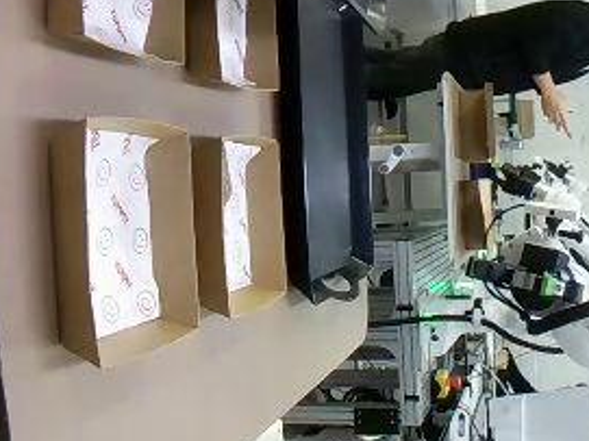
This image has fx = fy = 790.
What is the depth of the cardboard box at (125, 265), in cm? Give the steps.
Physical size ≈ 15.3 cm
Endpoints: (118, 119), (131, 359)
Apparent size = √((131 − 118)² + (359 − 119)²) = 240 px
Depth = focal length × physical size ÷ apparent size = 790 × 15.3 ÷ 240 = 50.4 cm
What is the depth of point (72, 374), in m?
0.438
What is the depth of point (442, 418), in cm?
266.9
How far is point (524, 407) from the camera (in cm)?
280.9
